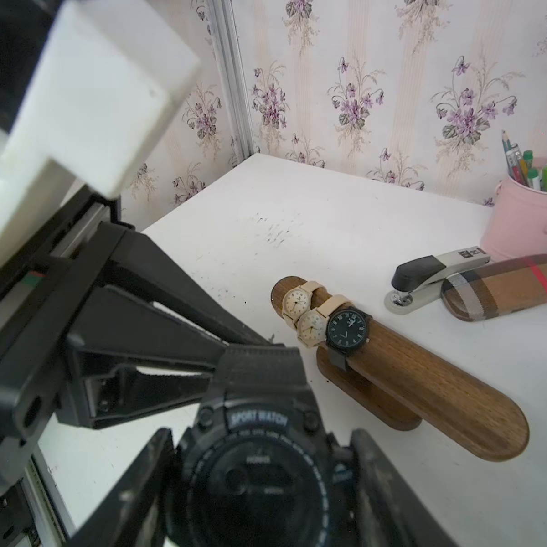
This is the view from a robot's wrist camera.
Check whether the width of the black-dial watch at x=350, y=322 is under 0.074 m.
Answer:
yes
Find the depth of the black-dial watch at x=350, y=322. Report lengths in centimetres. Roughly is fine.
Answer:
31 cm
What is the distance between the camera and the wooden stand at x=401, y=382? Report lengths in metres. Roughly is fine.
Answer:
0.27 m
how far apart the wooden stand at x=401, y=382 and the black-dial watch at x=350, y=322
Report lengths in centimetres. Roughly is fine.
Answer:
7 cm
